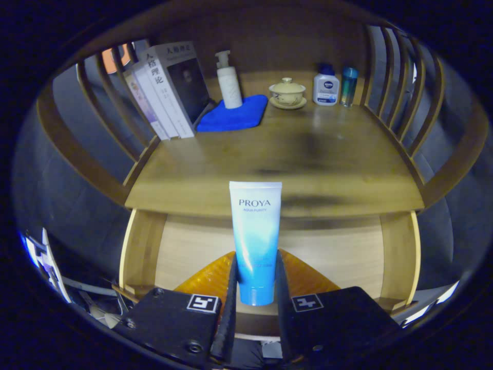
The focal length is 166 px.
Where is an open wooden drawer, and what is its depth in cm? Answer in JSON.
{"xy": [142, 251], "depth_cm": 23.1}
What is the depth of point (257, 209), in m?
0.11
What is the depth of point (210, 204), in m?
0.22
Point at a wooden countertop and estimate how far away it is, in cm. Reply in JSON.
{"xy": [285, 169], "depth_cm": 24.2}
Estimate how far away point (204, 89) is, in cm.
34.3
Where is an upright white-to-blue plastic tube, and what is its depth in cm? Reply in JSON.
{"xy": [255, 239], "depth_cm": 11.6}
